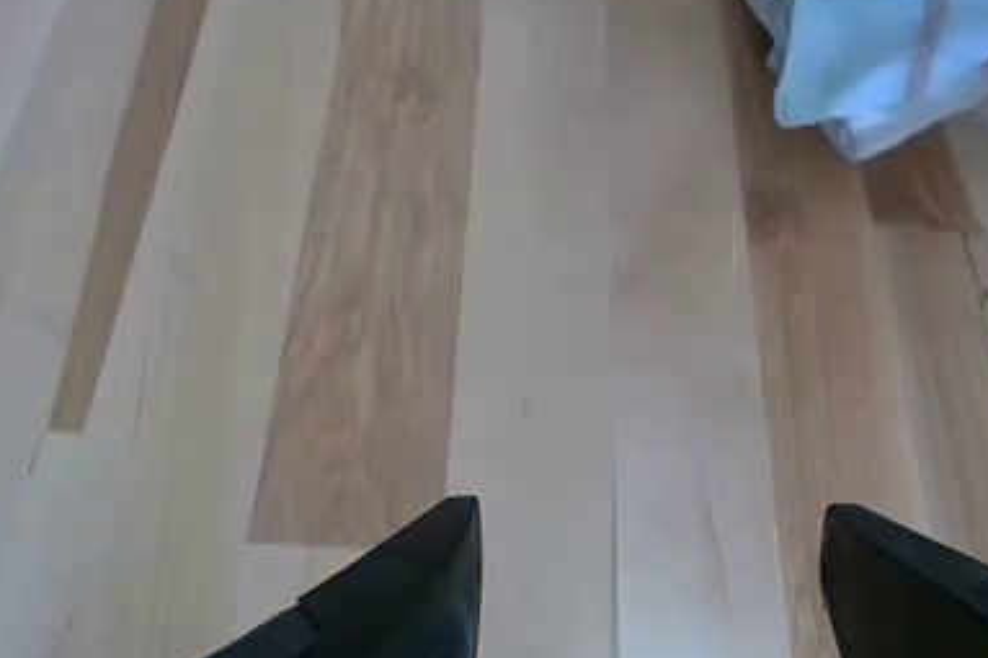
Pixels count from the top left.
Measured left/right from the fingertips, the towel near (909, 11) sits 88 mm to the right.
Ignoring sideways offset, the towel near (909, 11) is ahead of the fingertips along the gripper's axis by 176 mm.
